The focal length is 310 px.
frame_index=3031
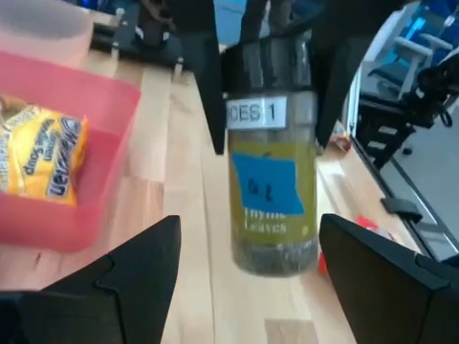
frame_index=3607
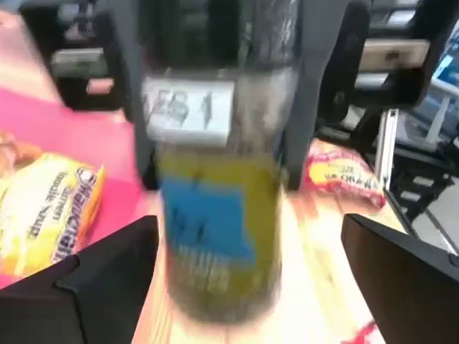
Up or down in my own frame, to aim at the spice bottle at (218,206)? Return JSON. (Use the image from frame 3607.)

{"estimate": "up"}

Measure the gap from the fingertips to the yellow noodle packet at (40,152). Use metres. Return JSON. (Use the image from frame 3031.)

{"estimate_m": 0.230}

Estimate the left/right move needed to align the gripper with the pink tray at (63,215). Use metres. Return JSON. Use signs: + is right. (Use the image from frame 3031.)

{"right_m": -0.122}

